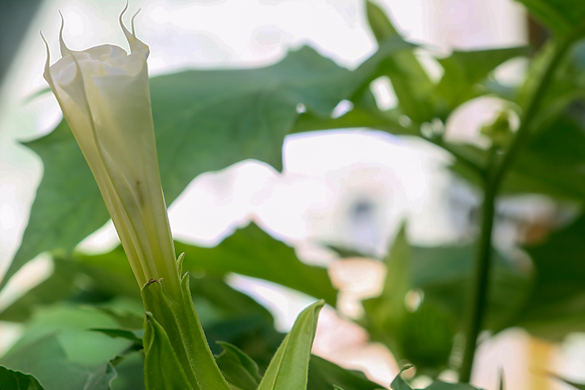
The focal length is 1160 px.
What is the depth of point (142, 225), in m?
0.23
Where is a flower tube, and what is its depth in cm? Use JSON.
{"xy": [148, 241], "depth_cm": 22.8}
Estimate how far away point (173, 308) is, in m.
0.22
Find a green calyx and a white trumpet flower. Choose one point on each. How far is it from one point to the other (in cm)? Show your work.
Green calyx: pixel (184, 377), depth ≈ 20.9 cm
White trumpet flower: pixel (120, 145), depth ≈ 22.2 cm
Difference in the image plane ≈ 4.5 cm
Depth difference = 22.2 − 20.9 = 1.3 cm
Total distance = √(difference in the image plane² + depth difference²) = √(4.5² + 1.3²) = 4.7 cm
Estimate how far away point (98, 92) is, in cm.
21.7
